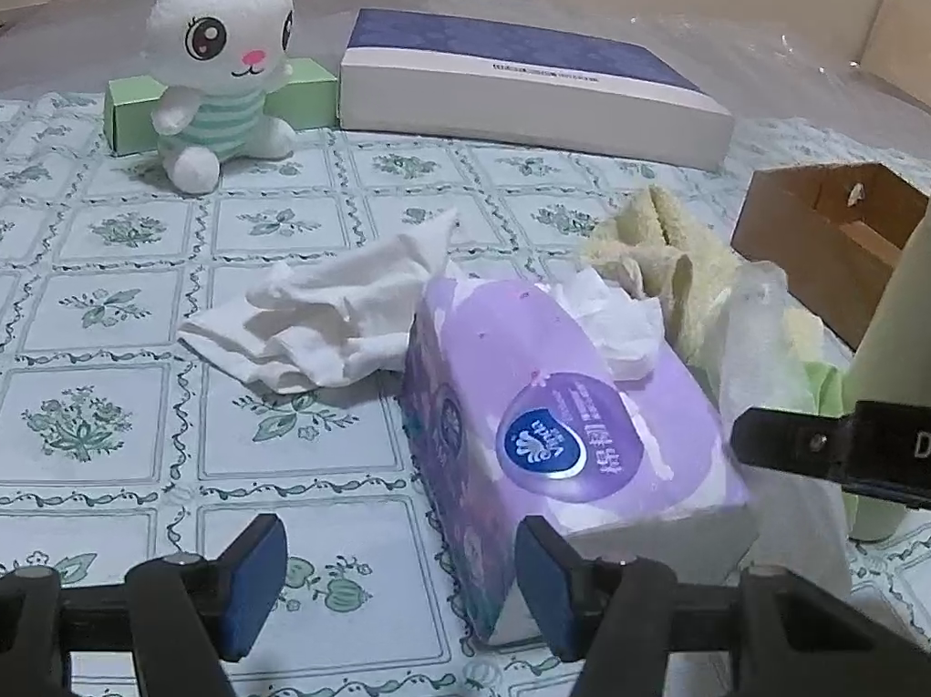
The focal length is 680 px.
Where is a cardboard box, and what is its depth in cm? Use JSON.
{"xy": [810, 212], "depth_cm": 37.8}
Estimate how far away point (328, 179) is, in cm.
47.1
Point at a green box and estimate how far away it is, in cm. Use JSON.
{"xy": [308, 101], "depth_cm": 52.8}
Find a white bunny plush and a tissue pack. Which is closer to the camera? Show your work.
White bunny plush: pixel (217, 39), depth ≈ 38.3 cm
Tissue pack: pixel (515, 414), depth ≈ 20.9 cm
Comparison: 20.9 < 38.3
Closer to the camera: tissue pack
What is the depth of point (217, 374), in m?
0.30
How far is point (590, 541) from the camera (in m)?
0.18
